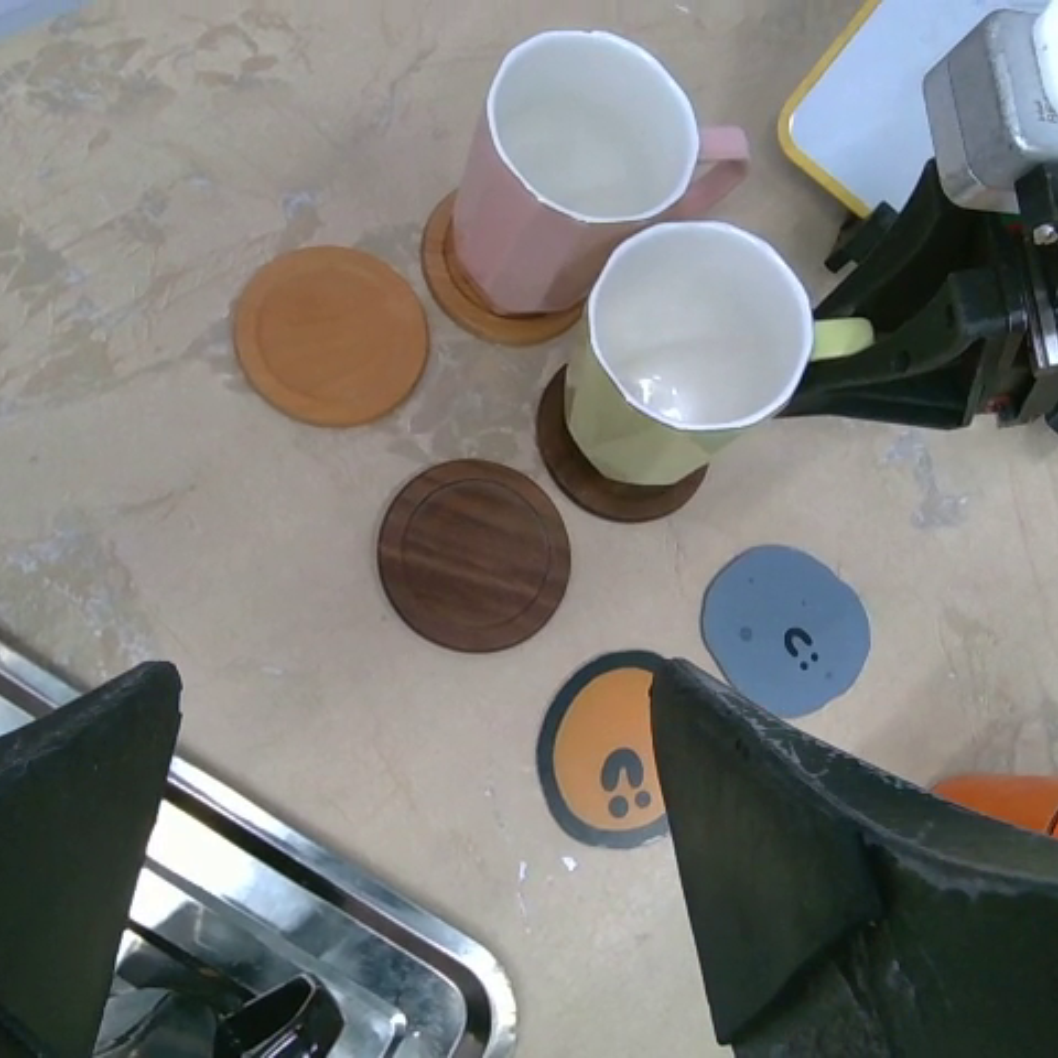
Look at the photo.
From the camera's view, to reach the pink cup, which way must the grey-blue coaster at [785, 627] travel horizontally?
left
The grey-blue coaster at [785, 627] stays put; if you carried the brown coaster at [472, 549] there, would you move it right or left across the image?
right
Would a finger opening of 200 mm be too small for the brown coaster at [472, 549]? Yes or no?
no
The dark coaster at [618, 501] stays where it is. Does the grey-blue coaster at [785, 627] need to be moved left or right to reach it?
left
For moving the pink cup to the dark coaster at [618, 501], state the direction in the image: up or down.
down
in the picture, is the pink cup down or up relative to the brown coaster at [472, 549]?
up
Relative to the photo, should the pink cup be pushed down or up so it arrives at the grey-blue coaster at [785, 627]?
down
